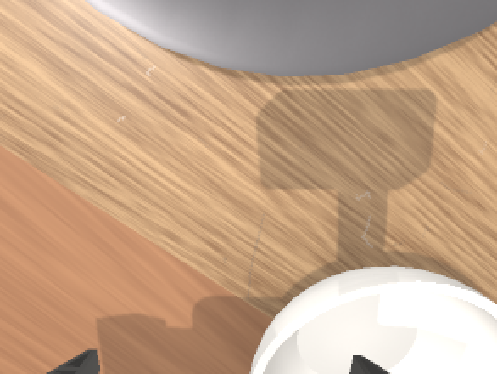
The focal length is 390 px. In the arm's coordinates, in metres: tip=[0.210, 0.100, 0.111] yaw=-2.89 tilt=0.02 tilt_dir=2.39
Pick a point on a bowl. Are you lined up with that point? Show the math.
Bowl: pixel (396, 339)
Where the gripper would land: (224, 304)
Error right in the picture ≈ 0.068 m
Error up in the picture ≈ -0.011 m
Picture right, in the arm's axes = (cos(yaw), sin(yaw)) = (cos(-2.89), sin(-2.89)) = (-0.969, -0.249)
Picture up, in the arm's axes = (-sin(yaw), cos(yaw)) = (0.249, -0.969)
Move = error right * picture right + error up * picture up = 0.068 * (-0.969, -0.249) + (-0.011) * (0.249, -0.969) = (-0.069, -0.006) m
New position = tip + move = (0.210, 0.100) + (-0.069, -0.006) = (0.141, 0.094) m
Distance to move = sqrt((-0.069)^2 + (-0.006)^2) = 0.069 m
Lined up (within 0.02 m)? 0.069 >= 0.02, so no
